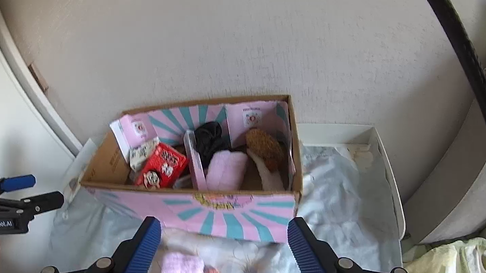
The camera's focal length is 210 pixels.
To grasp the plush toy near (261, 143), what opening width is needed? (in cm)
Approx. 3.4 centimeters.
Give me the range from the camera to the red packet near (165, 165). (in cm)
Approx. 28.0 centimeters.
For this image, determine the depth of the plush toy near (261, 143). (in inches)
Approx. 11.2 inches.
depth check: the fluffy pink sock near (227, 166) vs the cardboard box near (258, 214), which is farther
The fluffy pink sock.
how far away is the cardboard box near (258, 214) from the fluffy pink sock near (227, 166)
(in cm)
Approx. 9.1 centimeters.
